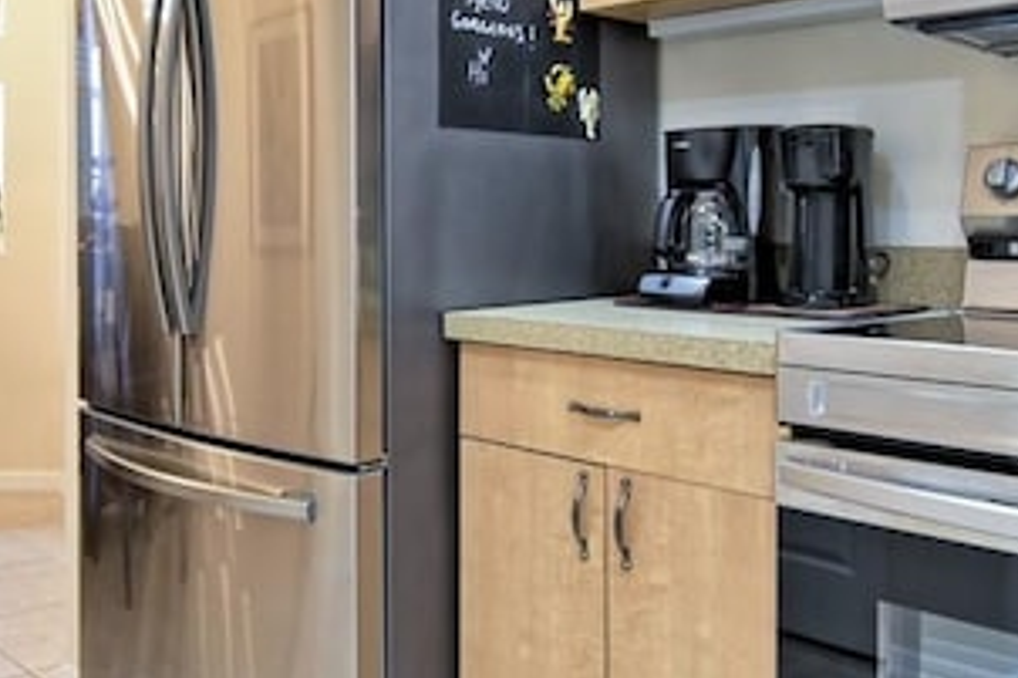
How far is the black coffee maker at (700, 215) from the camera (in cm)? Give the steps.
Edge pixels: (711, 126), (697, 305)
True span ≈ 30.8 cm
Span in pixels = sqrt((711 - 697)^2 + (305 - 126)^2) = 180 px
Focal length ≈ 1170 px
Depth = focal length * true span / span in pixels = 1170 * 30.8 / 180 = 200.2 cm
